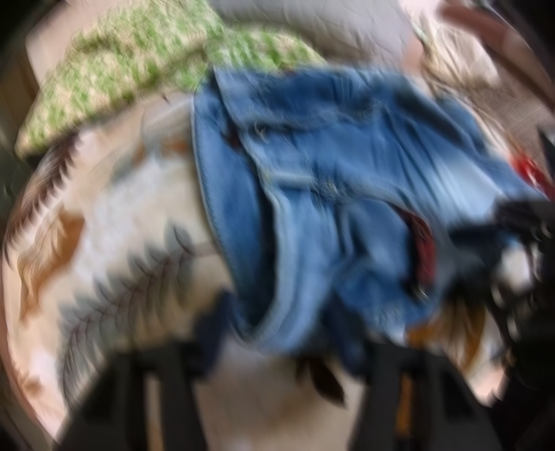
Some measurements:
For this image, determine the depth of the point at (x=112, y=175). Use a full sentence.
In this image, the depth of the point at (x=112, y=175) is roughly 18.4 cm.

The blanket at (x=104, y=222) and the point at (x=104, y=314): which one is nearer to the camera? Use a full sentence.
In the comparison between the blanket at (x=104, y=222) and the point at (x=104, y=314), the closer to the camera is the point at (x=104, y=314).

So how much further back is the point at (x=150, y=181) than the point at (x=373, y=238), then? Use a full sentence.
The point at (x=150, y=181) sits deeper in the scene than the point at (x=373, y=238), by 5.0 cm.

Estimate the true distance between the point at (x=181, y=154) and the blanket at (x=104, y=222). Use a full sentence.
The distance of the point at (x=181, y=154) from the blanket at (x=104, y=222) is about 10.5 cm.

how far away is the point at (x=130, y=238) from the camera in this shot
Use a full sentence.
The camera is separated from the point at (x=130, y=238) by 14.5 cm.

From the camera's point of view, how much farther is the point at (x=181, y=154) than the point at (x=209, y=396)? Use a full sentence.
The front-to-back separation from the point at (x=209, y=396) back to the point at (x=181, y=154) is 9.0 cm.

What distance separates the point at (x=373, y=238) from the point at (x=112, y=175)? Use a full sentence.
In the real scene, the point at (x=373, y=238) and the point at (x=112, y=175) are separated by 26.5 cm, point to point.

